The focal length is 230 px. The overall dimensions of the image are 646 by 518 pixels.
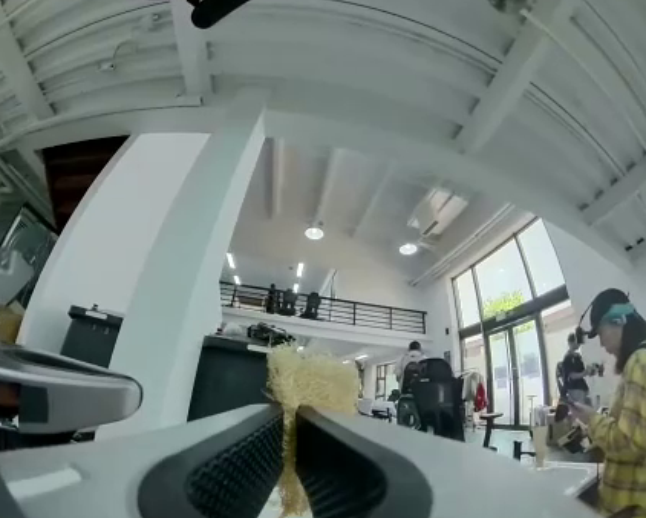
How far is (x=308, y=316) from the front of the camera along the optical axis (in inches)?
245.84

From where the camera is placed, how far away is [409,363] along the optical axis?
253.4 cm

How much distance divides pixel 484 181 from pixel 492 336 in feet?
15.642

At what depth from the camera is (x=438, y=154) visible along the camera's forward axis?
4.927 feet

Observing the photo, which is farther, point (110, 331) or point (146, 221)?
point (146, 221)

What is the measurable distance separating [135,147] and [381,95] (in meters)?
1.755

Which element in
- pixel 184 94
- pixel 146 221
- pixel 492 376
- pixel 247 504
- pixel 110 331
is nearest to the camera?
pixel 247 504

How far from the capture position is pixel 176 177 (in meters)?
1.690

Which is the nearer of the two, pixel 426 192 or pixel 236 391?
pixel 236 391

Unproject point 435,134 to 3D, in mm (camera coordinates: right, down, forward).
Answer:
(810, -898, 1530)

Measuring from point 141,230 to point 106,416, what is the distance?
1.872 meters

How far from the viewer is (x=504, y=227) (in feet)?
15.582

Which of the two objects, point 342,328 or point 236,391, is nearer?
point 236,391

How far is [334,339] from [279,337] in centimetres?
520.6

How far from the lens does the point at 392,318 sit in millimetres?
6515

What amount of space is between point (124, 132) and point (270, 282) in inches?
215.11

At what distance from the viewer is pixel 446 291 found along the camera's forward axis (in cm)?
621.3

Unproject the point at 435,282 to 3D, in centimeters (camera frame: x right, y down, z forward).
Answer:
(342.4, 65.4, 675.6)

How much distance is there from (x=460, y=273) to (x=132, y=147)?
7189 mm

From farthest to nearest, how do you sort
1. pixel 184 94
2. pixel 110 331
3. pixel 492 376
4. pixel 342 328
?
pixel 342 328 → pixel 492 376 → pixel 184 94 → pixel 110 331

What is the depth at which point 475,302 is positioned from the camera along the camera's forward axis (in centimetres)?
543.1

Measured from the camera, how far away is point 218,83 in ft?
4.396

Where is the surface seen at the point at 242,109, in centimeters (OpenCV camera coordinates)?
(-44.2, -89.0, 120.8)
